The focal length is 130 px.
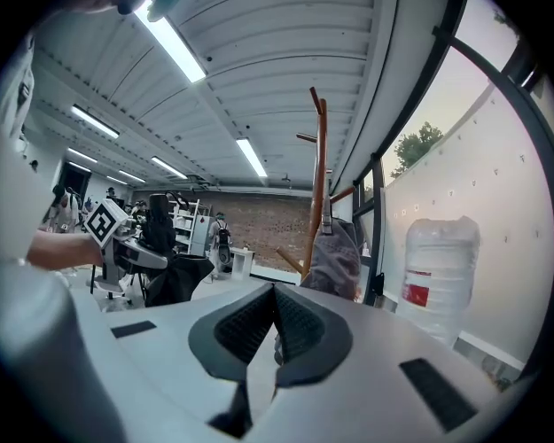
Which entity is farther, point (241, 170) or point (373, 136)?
point (241, 170)

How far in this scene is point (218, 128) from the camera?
78.13 inches

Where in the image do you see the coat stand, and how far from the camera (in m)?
(318,174), 0.337 m

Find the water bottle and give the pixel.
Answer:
(440, 271)

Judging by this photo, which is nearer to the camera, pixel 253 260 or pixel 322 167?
pixel 322 167

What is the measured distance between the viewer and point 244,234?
13.378 ft

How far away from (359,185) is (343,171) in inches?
18.01

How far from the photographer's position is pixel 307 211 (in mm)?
3820

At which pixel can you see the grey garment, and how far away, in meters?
[336, 259], 0.237 meters

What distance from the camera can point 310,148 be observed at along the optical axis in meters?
2.28

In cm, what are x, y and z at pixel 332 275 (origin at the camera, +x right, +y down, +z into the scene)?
(10.4, 10.0, 23.0)

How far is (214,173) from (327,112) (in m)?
3.64

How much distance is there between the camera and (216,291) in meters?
2.33

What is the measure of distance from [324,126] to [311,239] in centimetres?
35.5

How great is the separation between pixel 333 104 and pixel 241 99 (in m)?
1.21

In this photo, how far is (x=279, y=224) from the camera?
3912 mm

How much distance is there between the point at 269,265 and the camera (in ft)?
12.44

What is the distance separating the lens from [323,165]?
0.34 metres

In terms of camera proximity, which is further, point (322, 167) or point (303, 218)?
point (303, 218)

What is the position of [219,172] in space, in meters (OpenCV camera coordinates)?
(-1.774, -1.517, 3.800)
